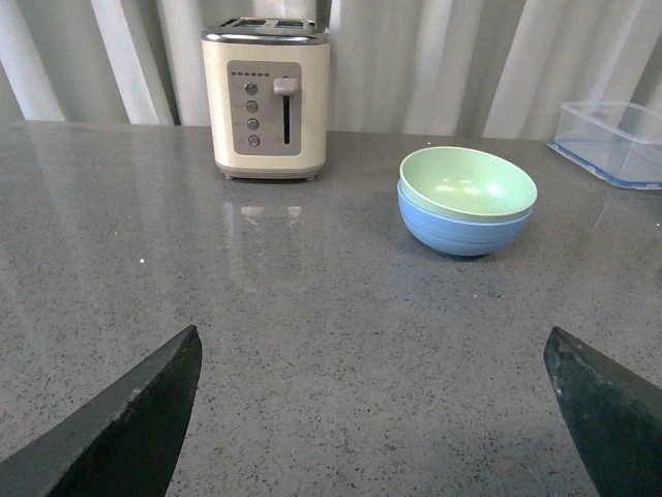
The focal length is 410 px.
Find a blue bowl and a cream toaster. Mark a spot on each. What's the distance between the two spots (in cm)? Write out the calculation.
Blue bowl: pixel (453, 237), depth ≈ 39.4 cm
Cream toaster: pixel (265, 64), depth ≈ 46.9 cm
Gap across the image ≈ 27.7 cm
Depth gap = 46.9 − 39.4 = 7.5 cm
Straight-line distance = √(gap across the image² + depth gap²) = √(27.7² + 7.5²) = 28.7 cm
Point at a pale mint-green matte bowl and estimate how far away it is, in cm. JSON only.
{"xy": [458, 183], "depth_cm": 48.9}
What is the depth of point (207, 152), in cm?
65.5
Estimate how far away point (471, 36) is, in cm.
68.3
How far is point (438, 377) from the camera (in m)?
0.294
